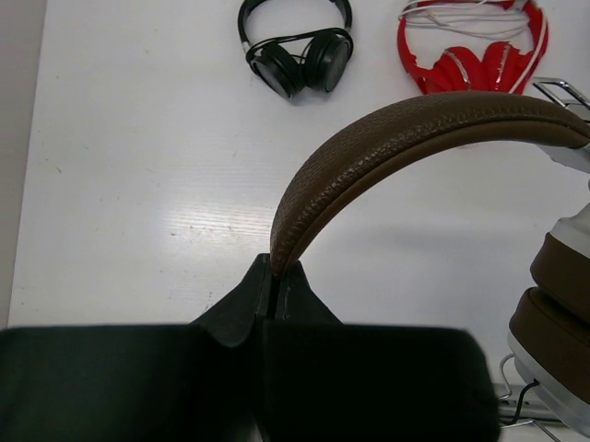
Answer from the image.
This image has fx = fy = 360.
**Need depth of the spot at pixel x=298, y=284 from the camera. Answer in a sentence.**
The picture puts the spot at pixel x=298, y=284 at a depth of 0.110 m.

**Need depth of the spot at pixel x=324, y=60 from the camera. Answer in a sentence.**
The picture puts the spot at pixel x=324, y=60 at a depth of 0.416 m.

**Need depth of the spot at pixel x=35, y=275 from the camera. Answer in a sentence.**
The picture puts the spot at pixel x=35, y=275 at a depth of 0.473 m.

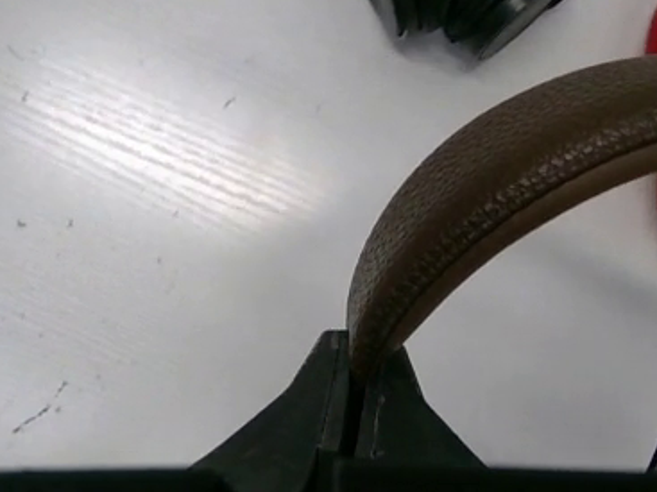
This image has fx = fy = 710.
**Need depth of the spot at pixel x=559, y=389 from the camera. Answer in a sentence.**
The picture puts the spot at pixel x=559, y=389 at a depth of 0.424 m.

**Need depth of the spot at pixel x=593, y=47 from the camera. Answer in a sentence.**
The picture puts the spot at pixel x=593, y=47 at a depth of 0.421 m.

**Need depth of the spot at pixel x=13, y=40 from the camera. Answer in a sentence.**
The picture puts the spot at pixel x=13, y=40 at a depth of 0.399 m.

